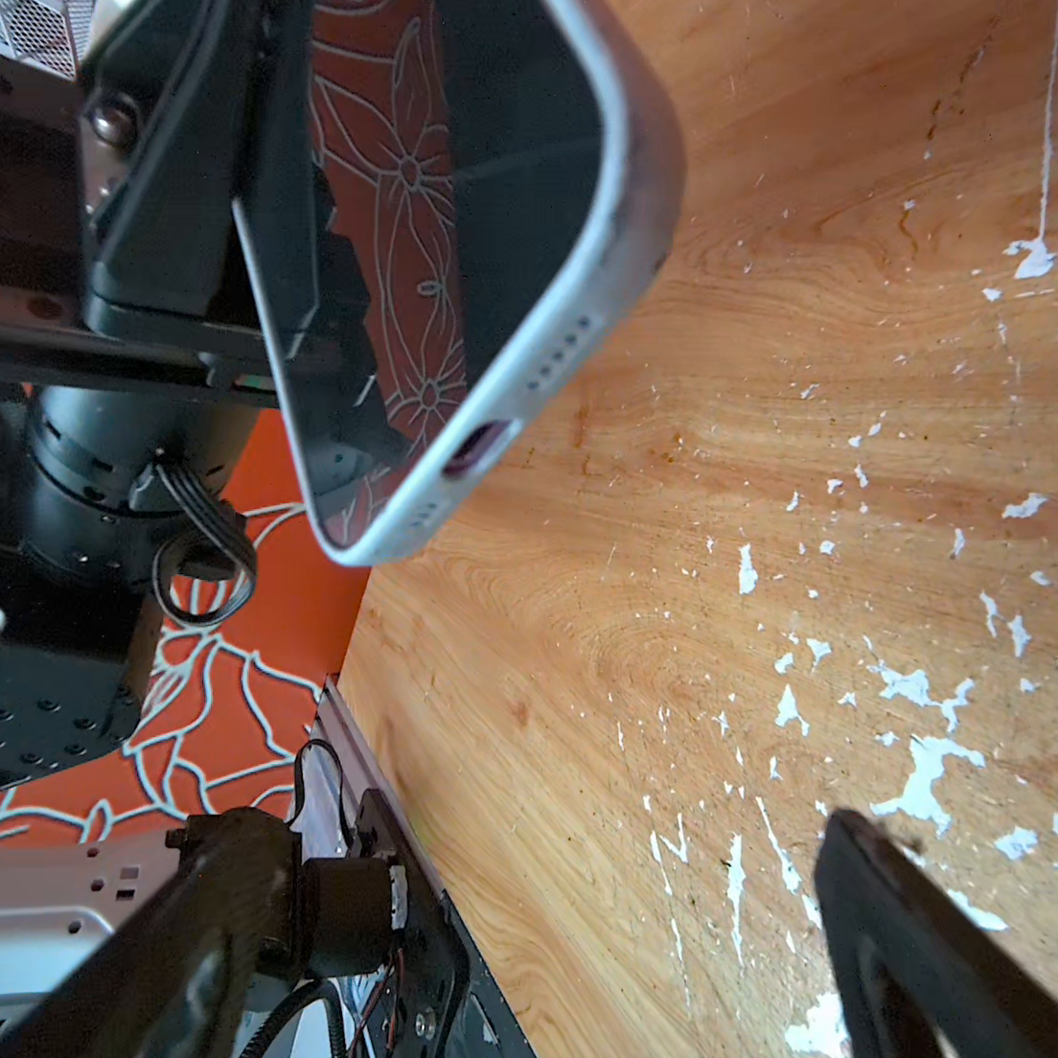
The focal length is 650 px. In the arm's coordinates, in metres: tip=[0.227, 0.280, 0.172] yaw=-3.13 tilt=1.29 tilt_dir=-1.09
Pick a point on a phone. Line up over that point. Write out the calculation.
Phone: at (461, 197)
Spot straight below the gripper: (1040, 867)
Offset right in the picture ≈ 0.047 m, after correcting for the viewing angle (in raw pixels, the point is left of the landing spot)
Offset up in the picture ≈ 0.055 m
Picture right, in the arm's axes = (cos(yaw), sin(yaw)) = (cos(-3.13), sin(-3.13)) = (-1.000, -0.012)
Picture up, in the arm's axes = (-sin(yaw), cos(yaw)) = (0.012, -1.000)
Move = offset right × picture right + offset up × picture up = 0.047 × (-1.000, -0.012) + 0.055 × (0.012, -1.000) = (-0.046, -0.056) m
New position = tip + move = (0.227, 0.280) + (-0.046, -0.056) = (0.181, 0.224) m
Distance to move = √((-0.046)² + (-0.056)²) = 0.072 m
Lined up to begin with (within 0.02 m)? 0.072 ≥ 0.02, so no
